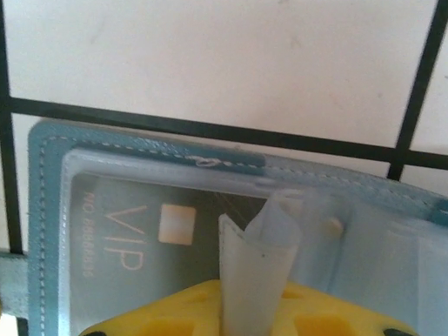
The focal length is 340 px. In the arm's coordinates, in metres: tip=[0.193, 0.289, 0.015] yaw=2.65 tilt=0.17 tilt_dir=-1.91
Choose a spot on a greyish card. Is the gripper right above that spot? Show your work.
Greyish card: pixel (131, 218)
Where the gripper would land: (243, 296)
Offset right in the image ≈ -0.029 m
Offset up in the image ≈ 0.022 m
Image right, in the arm's axes = (cos(yaw), sin(yaw)) = (cos(2.65), sin(2.65)) = (-0.882, 0.472)
Image up, in the arm's axes = (-sin(yaw), cos(yaw)) = (-0.472, -0.882)
Move = offset right * image right + offset up * image up = -0.029 * (-0.882, 0.472) + 0.022 * (-0.472, -0.882) = (0.015, -0.033) m
New position = tip + move = (0.193, 0.289) + (0.015, -0.033) = (0.208, 0.256) m
Length of the move = sqrt(0.015^2 + (-0.033)^2) = 0.036 m
Lined up (within 0.02 m)? 0.036 >= 0.02, so no
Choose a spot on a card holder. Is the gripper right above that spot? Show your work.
Card holder: pixel (44, 218)
Where the gripper would land: (243, 296)
Offset right in the image ≈ -0.053 m
Offset up in the image ≈ 0.022 m
Image right, in the arm's axes = (cos(yaw), sin(yaw)) = (cos(2.65), sin(2.65)) = (-0.882, 0.472)
Image up, in the arm's axes = (-sin(yaw), cos(yaw)) = (-0.472, -0.882)
Move = offset right * image right + offset up * image up = -0.053 * (-0.882, 0.472) + 0.022 * (-0.472, -0.882) = (0.036, -0.044) m
New position = tip + move = (0.193, 0.289) + (0.036, -0.044) = (0.229, 0.245) m
Length of the move = sqrt(0.036^2 + (-0.044)^2) = 0.057 m
Lined up (within 0.02 m)? 0.057 >= 0.02, so no
